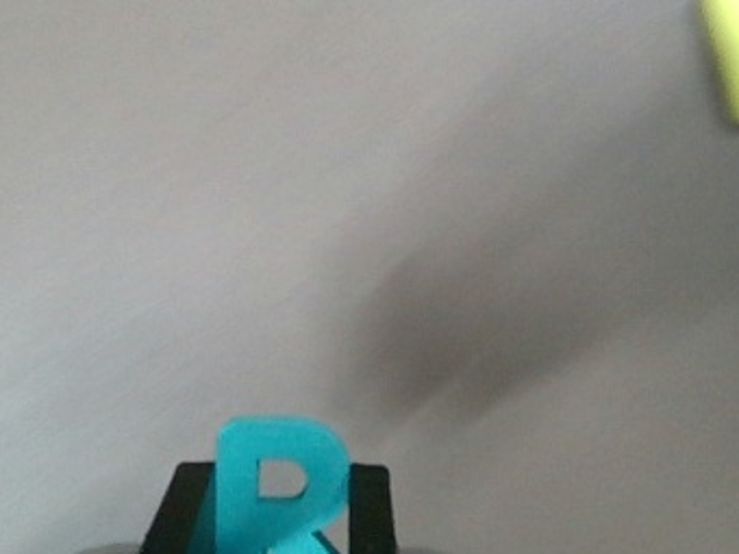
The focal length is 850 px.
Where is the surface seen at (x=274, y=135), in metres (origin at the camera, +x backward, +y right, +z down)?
(-0.194, -0.022, -0.033)

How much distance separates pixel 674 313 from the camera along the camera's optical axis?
0.194 meters

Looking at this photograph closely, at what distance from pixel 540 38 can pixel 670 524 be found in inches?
4.62

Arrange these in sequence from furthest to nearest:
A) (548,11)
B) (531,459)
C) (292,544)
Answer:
(531,459) → (548,11) → (292,544)

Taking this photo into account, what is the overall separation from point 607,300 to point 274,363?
79 millimetres

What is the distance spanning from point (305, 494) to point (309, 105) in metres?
0.089

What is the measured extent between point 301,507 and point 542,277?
8.0 cm

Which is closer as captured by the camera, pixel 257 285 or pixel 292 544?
pixel 292 544

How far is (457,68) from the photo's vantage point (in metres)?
0.187

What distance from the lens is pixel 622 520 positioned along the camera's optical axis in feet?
0.674

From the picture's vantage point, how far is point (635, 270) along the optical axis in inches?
7.59

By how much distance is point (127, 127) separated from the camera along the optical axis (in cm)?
19.7

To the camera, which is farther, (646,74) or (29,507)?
(29,507)

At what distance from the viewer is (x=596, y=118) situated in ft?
0.613

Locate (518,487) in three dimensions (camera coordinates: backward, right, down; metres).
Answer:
(-0.206, 0.035, 0.050)

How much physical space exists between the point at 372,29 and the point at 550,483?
0.114 meters

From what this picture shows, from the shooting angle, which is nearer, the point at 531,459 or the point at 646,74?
the point at 646,74

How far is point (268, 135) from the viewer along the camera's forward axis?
19.4cm

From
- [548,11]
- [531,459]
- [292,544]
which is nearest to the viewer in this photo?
[292,544]

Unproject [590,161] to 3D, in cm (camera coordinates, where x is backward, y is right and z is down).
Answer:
(-18.9, 4.9, -2.6)

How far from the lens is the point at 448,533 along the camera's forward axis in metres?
0.210

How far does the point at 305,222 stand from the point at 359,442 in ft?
0.181

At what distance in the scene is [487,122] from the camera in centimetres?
18.9
